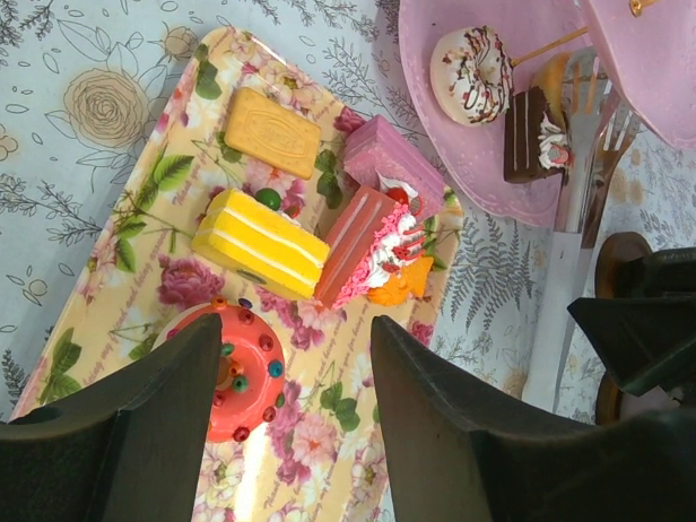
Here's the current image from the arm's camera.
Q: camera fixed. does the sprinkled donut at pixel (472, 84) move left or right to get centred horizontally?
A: left
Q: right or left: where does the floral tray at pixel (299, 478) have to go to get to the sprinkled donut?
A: right
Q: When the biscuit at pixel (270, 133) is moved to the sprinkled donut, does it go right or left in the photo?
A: right
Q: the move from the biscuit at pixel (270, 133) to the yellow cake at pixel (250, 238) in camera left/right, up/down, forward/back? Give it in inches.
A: left by 0.3; down by 2.4; back by 1.2
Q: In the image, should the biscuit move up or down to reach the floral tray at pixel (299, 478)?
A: down
